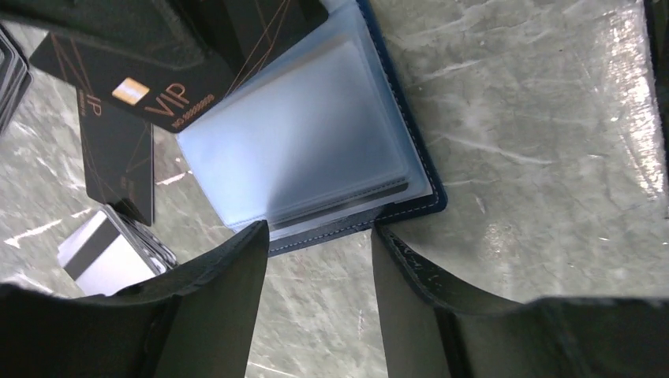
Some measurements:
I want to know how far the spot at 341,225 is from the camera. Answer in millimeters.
~152 mm.
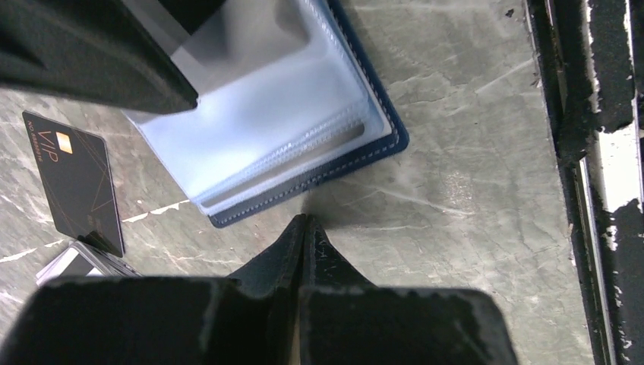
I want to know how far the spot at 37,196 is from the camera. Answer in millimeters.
~212 mm.
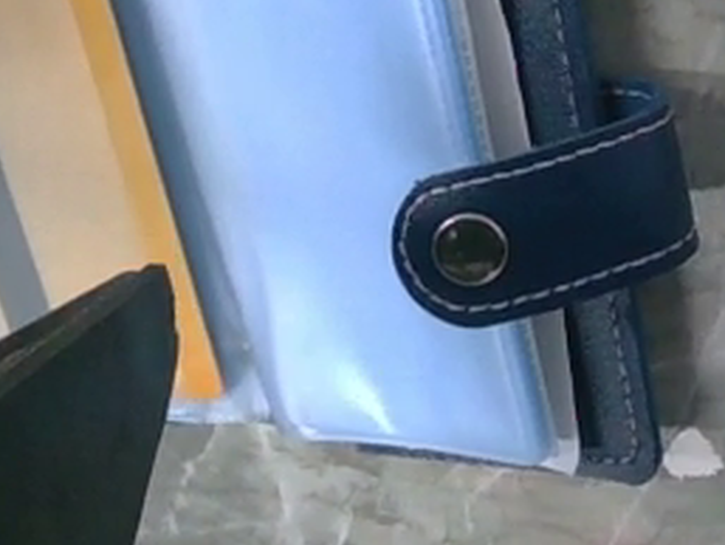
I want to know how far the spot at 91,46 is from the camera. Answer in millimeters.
~208 mm.
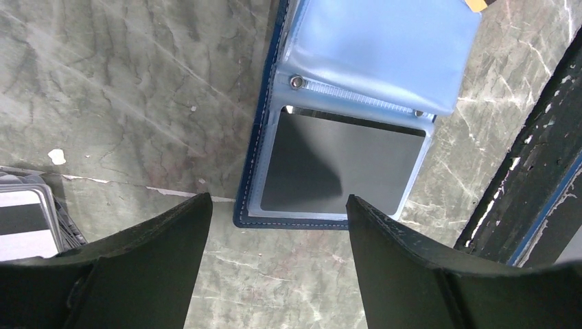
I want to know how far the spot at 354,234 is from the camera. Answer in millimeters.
~131 mm.
